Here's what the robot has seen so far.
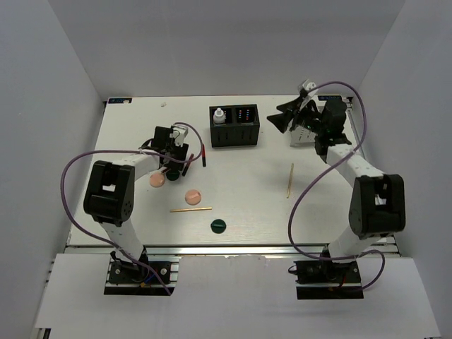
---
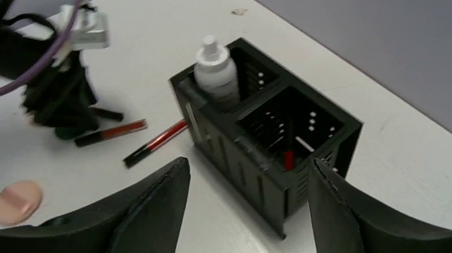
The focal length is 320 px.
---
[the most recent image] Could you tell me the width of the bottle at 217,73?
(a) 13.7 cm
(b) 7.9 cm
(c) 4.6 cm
(c) 4.6 cm
